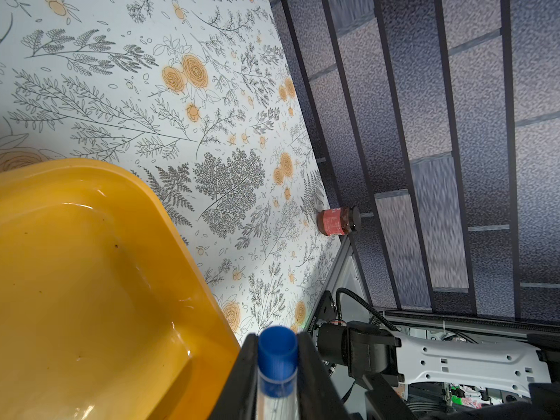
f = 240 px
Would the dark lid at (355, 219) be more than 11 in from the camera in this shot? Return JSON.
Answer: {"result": true}
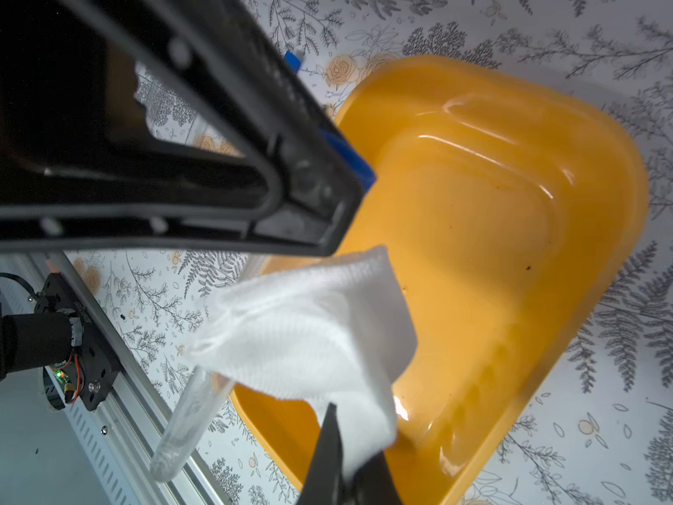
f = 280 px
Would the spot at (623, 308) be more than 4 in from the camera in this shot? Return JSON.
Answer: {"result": true}
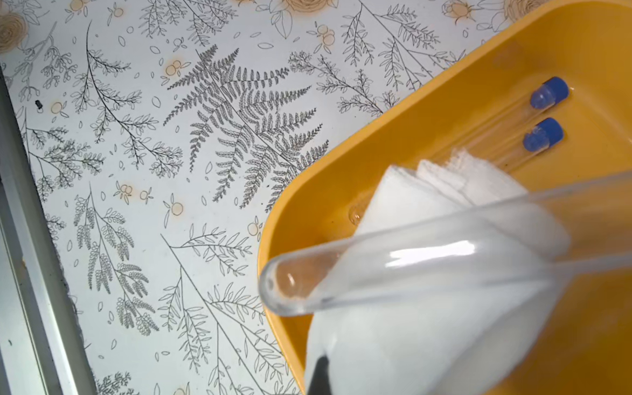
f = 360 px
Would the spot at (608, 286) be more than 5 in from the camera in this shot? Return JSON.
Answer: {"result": true}
